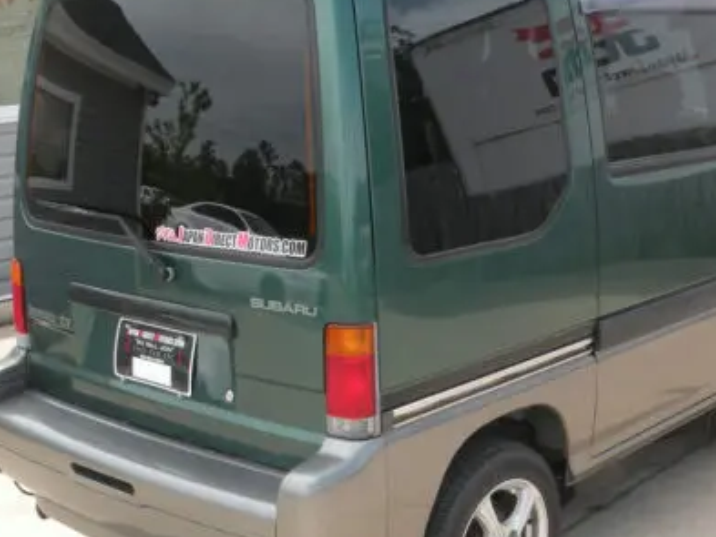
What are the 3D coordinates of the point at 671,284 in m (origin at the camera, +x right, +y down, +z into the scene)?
(1.10, 0.06, 3.71)

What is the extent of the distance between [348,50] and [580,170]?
97 centimetres

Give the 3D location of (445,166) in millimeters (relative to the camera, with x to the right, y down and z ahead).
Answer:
(238, -277, 2906)

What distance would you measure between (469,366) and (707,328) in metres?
1.37

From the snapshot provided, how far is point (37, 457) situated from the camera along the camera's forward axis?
3318 millimetres

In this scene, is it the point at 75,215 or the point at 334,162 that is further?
the point at 75,215

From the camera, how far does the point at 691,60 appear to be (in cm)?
384

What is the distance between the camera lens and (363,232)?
8.81 feet

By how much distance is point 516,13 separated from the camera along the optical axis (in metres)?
3.15

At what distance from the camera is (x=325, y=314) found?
2723 millimetres

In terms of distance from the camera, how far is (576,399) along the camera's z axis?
336 cm

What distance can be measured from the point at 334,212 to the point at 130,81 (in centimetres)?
86

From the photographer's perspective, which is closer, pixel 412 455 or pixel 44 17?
pixel 412 455

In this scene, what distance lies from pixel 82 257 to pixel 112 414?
0.49m

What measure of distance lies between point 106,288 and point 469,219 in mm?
1115

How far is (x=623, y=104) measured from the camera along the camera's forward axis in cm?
348

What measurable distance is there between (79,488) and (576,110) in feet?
6.16

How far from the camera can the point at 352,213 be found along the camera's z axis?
268cm

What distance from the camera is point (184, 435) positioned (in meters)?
3.10

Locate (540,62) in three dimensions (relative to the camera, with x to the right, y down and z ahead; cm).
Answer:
(55, -62, 320)

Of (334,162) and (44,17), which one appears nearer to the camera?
(334,162)
